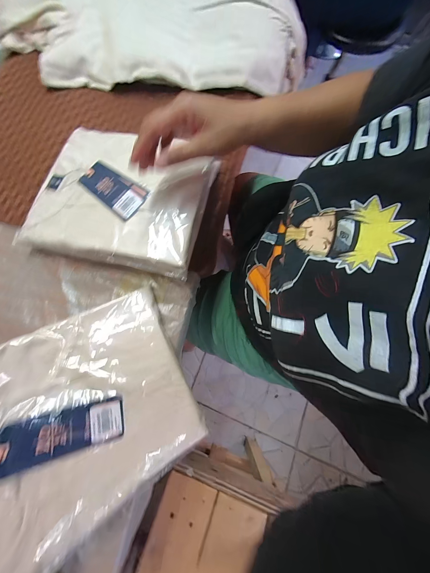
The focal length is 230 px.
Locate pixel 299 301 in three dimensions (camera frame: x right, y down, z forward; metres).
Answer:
(0.073, 0.010, 0.210)

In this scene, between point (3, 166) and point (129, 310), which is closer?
point (129, 310)

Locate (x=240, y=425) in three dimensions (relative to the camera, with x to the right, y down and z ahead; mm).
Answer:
(87, 505, 942)

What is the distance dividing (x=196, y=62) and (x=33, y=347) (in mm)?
549

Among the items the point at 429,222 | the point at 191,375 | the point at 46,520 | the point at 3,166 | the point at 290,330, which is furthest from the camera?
the point at 191,375

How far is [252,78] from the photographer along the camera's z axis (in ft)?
1.30

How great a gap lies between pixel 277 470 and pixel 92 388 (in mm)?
877

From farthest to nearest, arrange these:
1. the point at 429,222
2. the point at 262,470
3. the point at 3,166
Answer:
the point at 262,470 → the point at 3,166 → the point at 429,222

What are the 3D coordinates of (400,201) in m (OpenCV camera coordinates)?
(0.135, -0.064, 0.170)

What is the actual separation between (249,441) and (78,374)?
0.84 m

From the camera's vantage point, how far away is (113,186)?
0.30m

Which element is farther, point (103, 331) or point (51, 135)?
point (51, 135)

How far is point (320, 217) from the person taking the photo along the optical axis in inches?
8.30

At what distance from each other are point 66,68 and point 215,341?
611mm

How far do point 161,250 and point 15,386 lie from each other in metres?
0.22

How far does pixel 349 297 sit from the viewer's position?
172 mm

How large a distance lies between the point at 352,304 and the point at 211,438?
907 mm

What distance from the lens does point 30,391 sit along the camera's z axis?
0.833 feet

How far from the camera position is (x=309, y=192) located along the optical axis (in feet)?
0.72

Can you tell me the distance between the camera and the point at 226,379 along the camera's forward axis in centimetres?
97.8

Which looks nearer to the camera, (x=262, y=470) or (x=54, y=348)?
(x=54, y=348)

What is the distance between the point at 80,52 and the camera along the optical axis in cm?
37.6

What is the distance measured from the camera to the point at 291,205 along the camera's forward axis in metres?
0.23
